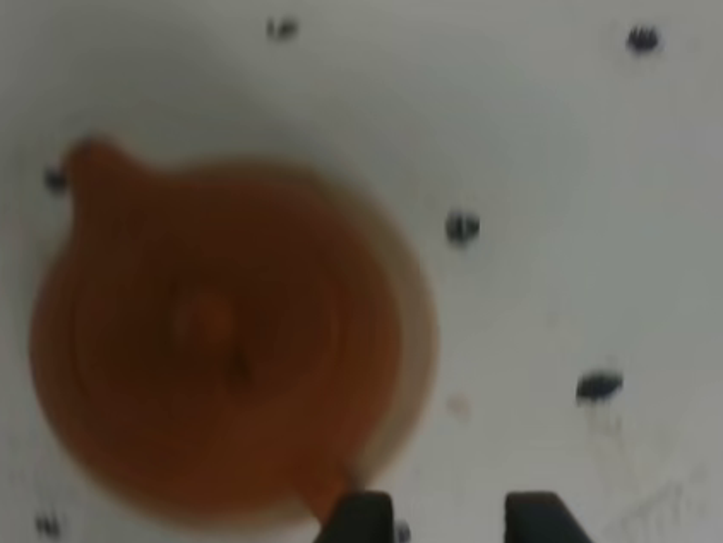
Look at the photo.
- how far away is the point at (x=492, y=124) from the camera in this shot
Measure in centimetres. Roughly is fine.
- 31 centimetres
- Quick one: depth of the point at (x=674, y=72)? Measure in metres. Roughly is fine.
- 0.32 metres
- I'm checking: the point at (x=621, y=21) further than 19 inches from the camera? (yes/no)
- No
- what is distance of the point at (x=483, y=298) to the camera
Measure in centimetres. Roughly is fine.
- 30 centimetres
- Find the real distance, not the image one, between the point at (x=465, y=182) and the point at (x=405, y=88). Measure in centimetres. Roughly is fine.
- 3 centimetres
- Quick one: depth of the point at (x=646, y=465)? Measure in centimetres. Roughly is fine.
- 29 centimetres
